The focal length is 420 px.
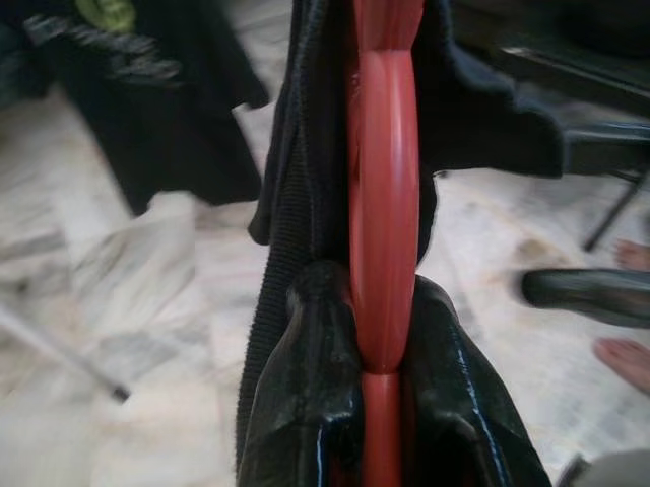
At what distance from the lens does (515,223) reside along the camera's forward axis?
107.7 cm

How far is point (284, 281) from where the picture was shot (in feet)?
0.330

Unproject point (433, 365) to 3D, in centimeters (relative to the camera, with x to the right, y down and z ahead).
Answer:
(1.5, 1.8, 6.2)

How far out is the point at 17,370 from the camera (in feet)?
3.214

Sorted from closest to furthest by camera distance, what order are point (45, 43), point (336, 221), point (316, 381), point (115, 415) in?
1. point (316, 381)
2. point (336, 221)
3. point (45, 43)
4. point (115, 415)

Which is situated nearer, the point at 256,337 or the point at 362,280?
the point at 362,280

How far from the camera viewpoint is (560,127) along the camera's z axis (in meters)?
0.095

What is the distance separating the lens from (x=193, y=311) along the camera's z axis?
102.1cm

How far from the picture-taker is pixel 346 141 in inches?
3.55

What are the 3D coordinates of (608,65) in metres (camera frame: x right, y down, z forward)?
(0.560, -0.353, 0.833)

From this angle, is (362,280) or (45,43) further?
(45,43)

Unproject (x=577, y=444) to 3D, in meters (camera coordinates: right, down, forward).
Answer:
(0.482, 0.397, 0.807)

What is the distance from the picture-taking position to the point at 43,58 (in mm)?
703

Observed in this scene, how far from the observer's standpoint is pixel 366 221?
0.066 meters

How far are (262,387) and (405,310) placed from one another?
2.5 centimetres

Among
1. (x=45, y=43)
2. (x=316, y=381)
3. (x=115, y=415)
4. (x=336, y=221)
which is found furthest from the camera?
(x=115, y=415)

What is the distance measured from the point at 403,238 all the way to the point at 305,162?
36 millimetres

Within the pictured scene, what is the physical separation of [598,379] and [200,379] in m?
0.850

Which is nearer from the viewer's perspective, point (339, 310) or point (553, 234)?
point (339, 310)

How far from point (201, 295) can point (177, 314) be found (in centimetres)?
7.2

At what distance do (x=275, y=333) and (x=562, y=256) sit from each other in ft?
3.549

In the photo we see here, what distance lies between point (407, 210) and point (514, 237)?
1089 mm

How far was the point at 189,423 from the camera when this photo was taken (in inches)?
34.47
